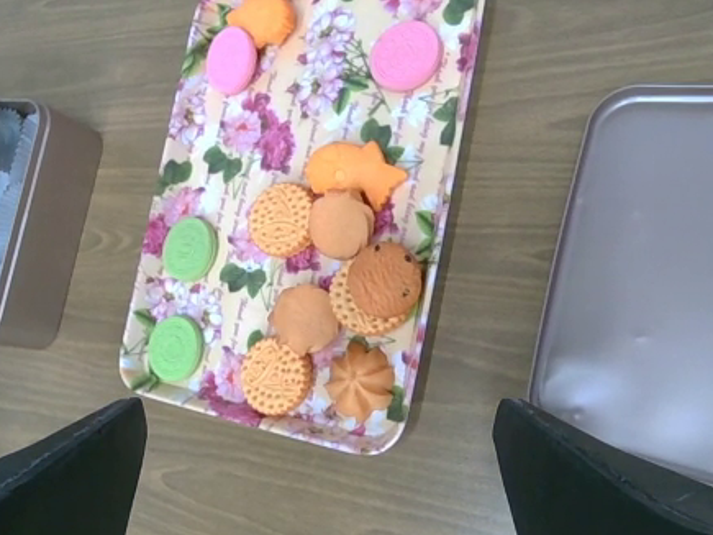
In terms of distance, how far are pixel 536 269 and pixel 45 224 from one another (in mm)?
347

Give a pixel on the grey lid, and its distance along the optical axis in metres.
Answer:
[707,250], 0.318 metres

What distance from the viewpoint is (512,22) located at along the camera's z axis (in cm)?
38.5

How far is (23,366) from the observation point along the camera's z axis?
49.5 centimetres

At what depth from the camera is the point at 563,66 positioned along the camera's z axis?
0.367 m

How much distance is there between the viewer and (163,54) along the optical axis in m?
0.496

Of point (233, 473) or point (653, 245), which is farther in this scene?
point (233, 473)

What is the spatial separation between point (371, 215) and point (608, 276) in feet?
0.431

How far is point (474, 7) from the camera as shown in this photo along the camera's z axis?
0.391 meters

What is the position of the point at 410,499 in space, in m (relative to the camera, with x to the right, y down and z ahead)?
(0.030, 0.129, 0.349)

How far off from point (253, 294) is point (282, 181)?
7.6cm

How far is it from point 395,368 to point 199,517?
6.56 inches

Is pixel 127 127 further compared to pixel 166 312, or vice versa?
pixel 127 127

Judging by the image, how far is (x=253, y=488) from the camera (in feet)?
1.279

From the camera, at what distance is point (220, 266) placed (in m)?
0.428

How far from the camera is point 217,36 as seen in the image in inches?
17.81

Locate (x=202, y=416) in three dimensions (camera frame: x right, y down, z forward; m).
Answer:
(-0.103, 0.099, 0.416)

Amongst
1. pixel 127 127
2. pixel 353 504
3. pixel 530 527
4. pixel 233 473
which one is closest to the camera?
pixel 530 527
